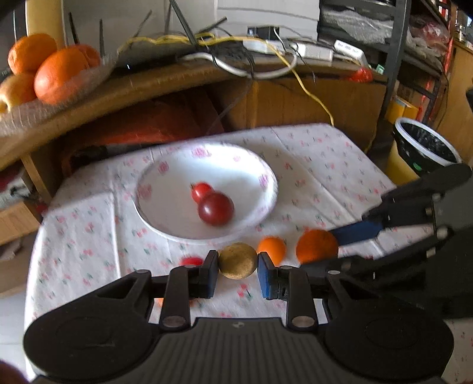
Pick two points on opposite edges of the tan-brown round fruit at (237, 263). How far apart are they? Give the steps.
Physical size: about 2.6 cm
Edges: (237, 242), (238, 279)
Size in the image = sqrt((238 - 237)^2 + (279 - 242)^2) = 37 px
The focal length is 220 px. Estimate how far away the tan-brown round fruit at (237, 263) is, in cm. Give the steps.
Depth = focal length * physical size / size in the image = 220 * 2.6 / 37 = 15.5 cm
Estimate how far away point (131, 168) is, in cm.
33.7
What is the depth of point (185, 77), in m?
0.28
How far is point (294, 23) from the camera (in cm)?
55.1
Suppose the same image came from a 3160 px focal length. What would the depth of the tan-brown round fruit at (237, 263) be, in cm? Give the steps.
Depth = focal length * physical size / size in the image = 3160 * 2.6 / 37 = 222.1 cm
